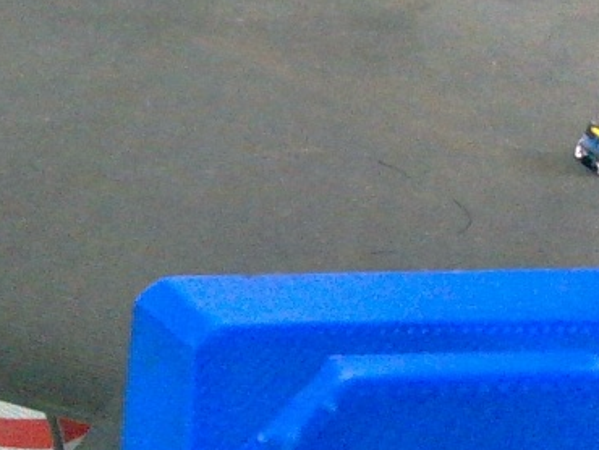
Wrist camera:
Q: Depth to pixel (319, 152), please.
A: 0.550 metres.
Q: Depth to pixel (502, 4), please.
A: 0.850 metres.
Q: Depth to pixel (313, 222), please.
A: 0.482 metres.
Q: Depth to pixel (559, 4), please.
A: 0.871 metres.
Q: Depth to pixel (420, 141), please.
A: 0.577 metres.
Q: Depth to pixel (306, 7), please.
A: 0.775 metres.
